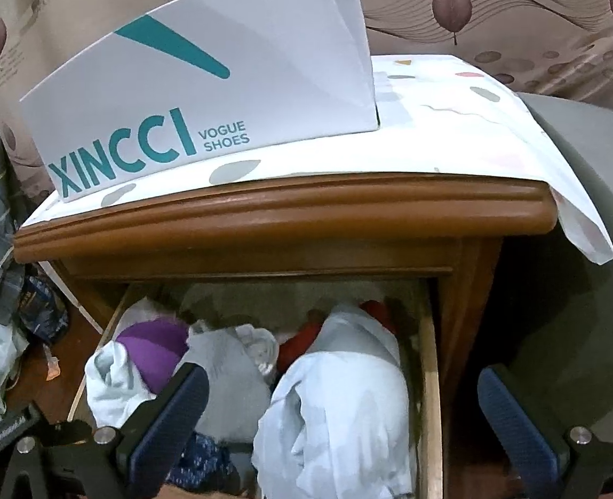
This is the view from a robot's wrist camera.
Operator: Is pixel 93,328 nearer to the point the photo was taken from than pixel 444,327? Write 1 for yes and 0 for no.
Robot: 0
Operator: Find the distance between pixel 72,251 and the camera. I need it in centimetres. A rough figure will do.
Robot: 22
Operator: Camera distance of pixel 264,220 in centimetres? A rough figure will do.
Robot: 17
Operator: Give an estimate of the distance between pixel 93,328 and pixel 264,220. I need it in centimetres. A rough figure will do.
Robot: 97
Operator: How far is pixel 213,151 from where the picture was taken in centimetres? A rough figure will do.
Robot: 22
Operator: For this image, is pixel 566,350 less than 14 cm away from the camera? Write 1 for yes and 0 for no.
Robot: 0
